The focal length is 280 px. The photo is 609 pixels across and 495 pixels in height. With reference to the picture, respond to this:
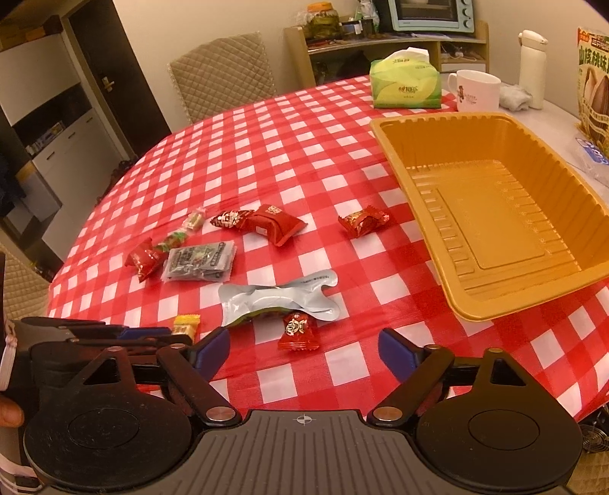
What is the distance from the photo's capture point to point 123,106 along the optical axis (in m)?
2.290

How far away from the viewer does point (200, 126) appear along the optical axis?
2.078 ft

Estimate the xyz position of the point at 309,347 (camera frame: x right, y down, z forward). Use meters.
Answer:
(0.004, 0.064, 0.211)

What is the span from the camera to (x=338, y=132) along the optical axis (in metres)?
0.440

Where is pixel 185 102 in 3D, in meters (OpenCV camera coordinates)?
(-0.528, -0.717, 1.041)

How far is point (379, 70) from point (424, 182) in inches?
11.18

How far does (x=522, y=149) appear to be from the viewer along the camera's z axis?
260 mm

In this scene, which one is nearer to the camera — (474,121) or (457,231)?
(457,231)

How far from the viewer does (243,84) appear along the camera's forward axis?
1.064m

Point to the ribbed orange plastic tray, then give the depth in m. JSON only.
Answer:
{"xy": [495, 235], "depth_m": 0.244}

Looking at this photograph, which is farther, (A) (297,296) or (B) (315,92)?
(B) (315,92)

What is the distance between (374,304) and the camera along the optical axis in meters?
0.230

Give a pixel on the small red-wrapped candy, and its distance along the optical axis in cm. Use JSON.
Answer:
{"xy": [298, 331], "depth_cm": 21.4}

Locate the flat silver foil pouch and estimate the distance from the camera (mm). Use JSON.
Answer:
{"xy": [281, 299], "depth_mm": 232}

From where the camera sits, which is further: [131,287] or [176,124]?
[176,124]

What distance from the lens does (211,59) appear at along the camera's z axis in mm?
952

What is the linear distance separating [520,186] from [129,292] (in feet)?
1.700

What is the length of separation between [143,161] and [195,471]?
2.445 ft

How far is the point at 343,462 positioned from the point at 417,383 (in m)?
0.036

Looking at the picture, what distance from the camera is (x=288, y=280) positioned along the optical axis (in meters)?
0.270
